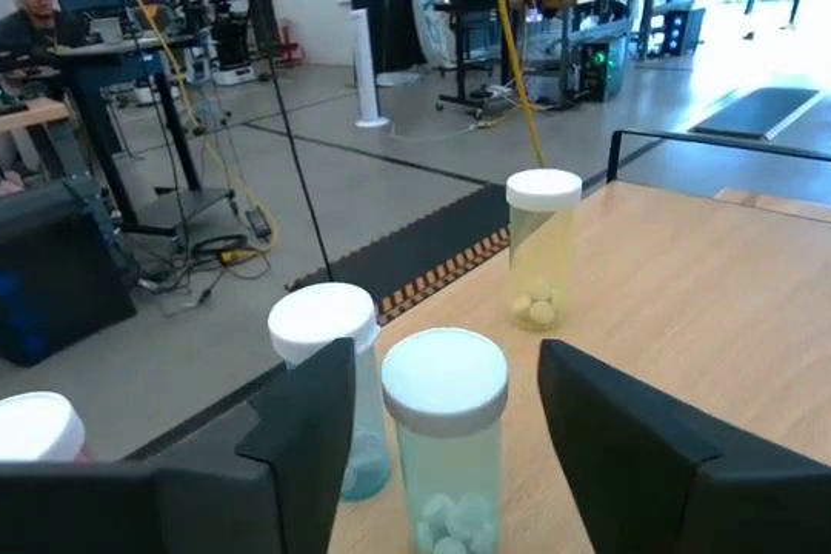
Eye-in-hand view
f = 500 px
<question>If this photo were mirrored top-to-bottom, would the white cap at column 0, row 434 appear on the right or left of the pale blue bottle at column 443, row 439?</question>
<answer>left</answer>
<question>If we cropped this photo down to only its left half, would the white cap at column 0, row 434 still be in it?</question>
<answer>yes</answer>
